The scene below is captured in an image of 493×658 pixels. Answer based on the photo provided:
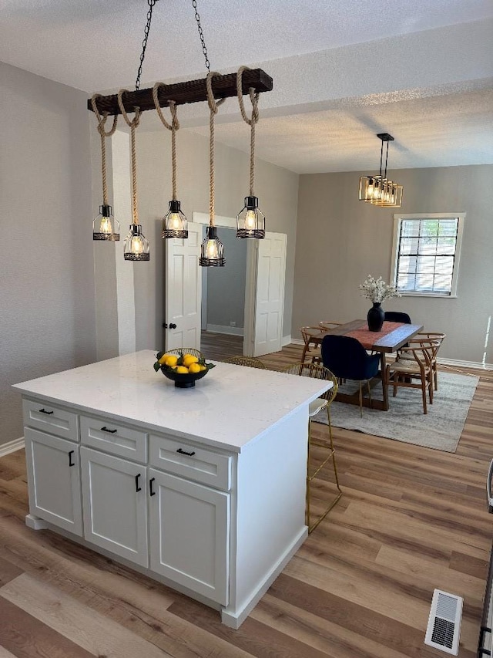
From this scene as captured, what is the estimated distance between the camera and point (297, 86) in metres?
3.18

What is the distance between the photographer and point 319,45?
297 cm

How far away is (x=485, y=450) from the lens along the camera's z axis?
13.1 feet

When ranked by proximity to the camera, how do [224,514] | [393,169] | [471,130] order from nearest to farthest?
1. [224,514]
2. [471,130]
3. [393,169]

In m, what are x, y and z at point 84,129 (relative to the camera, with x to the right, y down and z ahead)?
(-1.42, -1.74, 3.98)

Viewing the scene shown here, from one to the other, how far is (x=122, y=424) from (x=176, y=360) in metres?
0.53

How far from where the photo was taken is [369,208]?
24.9 feet

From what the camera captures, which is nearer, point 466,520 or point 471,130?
point 466,520

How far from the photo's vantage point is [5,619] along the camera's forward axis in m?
2.06

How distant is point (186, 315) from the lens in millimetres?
5348

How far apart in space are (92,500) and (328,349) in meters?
2.98

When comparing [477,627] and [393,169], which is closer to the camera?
[477,627]

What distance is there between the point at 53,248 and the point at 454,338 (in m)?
5.97

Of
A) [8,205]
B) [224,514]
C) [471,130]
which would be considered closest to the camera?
[224,514]

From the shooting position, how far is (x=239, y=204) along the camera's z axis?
6.50 metres

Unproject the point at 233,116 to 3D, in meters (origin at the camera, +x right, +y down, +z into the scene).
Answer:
(-0.10, -1.63, 3.50)

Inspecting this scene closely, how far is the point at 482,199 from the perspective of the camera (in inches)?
266

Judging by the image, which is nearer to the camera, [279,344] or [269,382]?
[269,382]

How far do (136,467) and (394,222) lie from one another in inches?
254

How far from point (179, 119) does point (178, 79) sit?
28 centimetres

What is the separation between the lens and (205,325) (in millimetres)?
9531

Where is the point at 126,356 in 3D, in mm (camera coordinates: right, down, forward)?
(-861, 199, 3277)

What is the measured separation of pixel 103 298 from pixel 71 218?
0.77 metres
